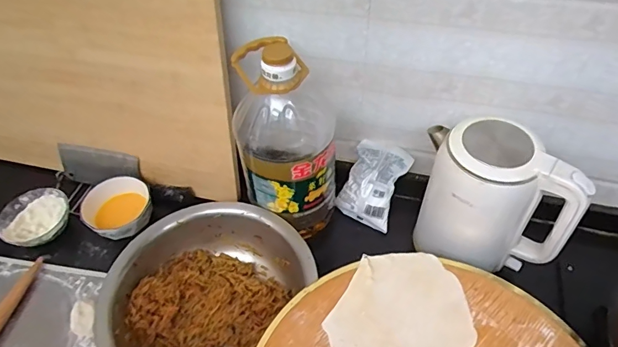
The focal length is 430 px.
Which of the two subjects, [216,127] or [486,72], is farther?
[216,127]

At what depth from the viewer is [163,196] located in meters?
0.858

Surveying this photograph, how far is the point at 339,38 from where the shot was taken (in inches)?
25.54

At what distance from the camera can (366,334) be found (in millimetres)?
571

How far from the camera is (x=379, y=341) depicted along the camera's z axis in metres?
0.564

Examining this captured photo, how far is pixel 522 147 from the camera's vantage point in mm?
578

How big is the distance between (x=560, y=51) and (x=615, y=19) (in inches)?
2.69

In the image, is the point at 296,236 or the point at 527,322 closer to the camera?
the point at 527,322

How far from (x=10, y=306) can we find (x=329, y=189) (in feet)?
1.825

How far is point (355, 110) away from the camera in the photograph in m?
0.759

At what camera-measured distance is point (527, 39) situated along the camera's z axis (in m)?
0.582

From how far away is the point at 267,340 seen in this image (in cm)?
57.5

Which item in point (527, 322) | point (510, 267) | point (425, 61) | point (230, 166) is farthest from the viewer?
point (230, 166)

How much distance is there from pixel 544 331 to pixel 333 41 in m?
0.499

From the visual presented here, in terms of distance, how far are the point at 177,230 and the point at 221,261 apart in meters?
0.091

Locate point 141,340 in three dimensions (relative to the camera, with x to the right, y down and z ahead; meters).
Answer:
(-0.255, 0.253, 0.657)

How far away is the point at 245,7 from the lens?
0.655 meters

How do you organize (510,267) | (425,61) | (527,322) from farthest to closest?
1. (510,267)
2. (425,61)
3. (527,322)

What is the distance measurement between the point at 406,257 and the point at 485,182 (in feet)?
0.531

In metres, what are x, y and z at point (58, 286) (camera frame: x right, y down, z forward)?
(-0.425, 0.192, 0.734)

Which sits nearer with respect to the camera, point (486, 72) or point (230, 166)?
point (486, 72)

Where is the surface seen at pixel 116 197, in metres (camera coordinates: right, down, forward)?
(-0.366, 0.046, 0.825)

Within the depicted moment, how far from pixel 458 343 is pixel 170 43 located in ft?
2.018
